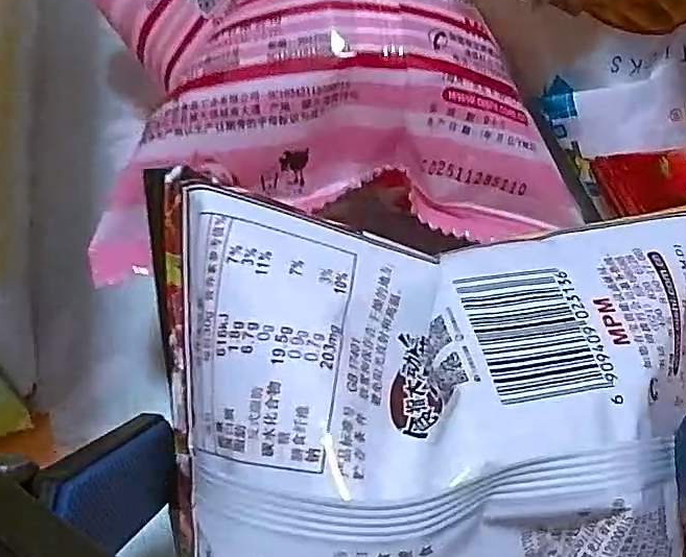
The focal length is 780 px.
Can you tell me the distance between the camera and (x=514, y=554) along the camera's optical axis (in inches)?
4.63

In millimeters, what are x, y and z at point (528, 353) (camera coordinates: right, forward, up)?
(30, 124, -12)

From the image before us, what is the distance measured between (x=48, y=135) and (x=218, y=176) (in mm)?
85

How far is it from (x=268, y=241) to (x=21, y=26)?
0.363ft

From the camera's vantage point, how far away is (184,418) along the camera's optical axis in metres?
0.12

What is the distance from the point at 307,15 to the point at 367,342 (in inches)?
2.75

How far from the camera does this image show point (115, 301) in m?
0.19

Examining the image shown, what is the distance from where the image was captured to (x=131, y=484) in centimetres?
12.1

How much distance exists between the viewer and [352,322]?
0.12 meters

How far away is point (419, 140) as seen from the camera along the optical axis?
157 mm

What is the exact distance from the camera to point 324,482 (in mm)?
114

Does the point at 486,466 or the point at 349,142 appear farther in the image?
the point at 349,142

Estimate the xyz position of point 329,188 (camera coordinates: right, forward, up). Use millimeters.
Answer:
(-3, 157, 18)

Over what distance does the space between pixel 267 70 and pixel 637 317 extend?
0.276ft

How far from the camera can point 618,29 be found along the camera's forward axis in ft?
0.62

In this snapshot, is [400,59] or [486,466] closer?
[486,466]

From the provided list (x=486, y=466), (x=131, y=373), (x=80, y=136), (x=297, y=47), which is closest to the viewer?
(x=486, y=466)

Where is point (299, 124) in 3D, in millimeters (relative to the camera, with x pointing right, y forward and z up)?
(-9, 150, 30)

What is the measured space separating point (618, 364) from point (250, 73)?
88 mm

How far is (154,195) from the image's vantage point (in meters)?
0.14

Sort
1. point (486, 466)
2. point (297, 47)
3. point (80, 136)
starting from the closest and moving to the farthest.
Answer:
1. point (486, 466)
2. point (297, 47)
3. point (80, 136)

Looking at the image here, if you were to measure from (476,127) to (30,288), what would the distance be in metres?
0.11

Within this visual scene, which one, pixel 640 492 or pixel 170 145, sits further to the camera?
pixel 170 145
